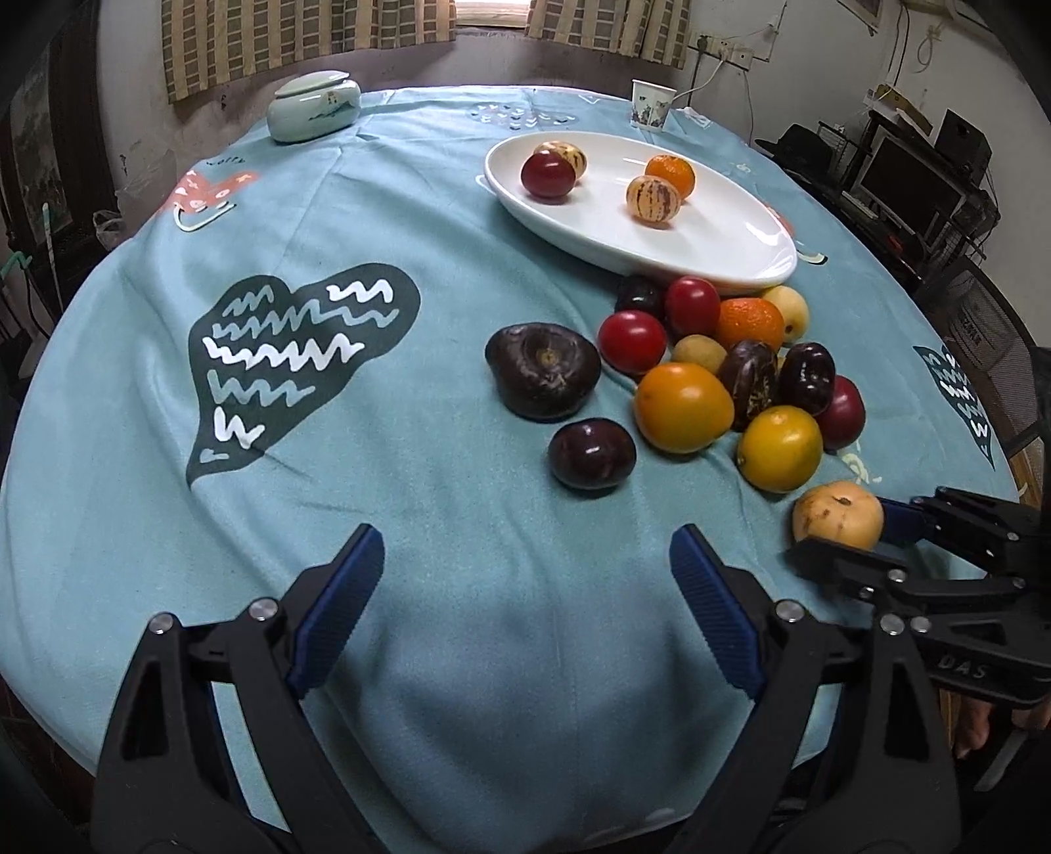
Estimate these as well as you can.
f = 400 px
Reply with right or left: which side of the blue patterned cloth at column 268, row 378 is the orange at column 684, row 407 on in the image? right
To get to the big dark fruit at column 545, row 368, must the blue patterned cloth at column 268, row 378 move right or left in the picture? right
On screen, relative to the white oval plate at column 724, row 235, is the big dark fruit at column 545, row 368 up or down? down
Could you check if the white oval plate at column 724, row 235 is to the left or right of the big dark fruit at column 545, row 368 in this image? right
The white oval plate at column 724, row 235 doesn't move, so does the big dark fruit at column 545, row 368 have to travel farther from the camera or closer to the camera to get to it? farther
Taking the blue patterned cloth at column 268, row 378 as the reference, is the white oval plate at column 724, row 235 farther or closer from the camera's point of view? farther
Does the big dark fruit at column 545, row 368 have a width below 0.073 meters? yes
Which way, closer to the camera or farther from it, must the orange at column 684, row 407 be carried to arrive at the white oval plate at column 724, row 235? farther
